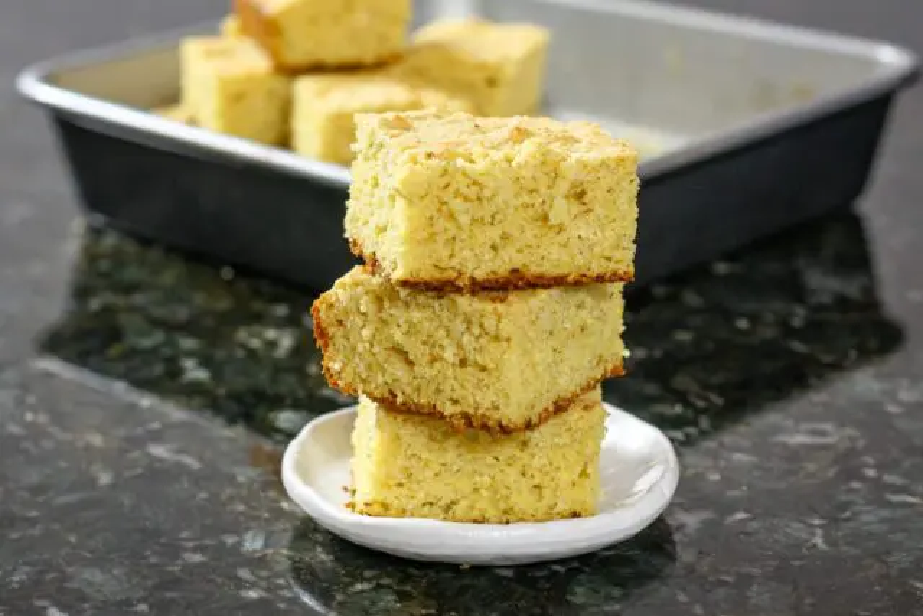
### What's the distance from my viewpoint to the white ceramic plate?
65.1 centimeters.

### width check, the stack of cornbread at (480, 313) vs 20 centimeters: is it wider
Nope.

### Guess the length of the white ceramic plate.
9.9 centimeters.

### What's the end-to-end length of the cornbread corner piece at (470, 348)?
7.9 centimeters.

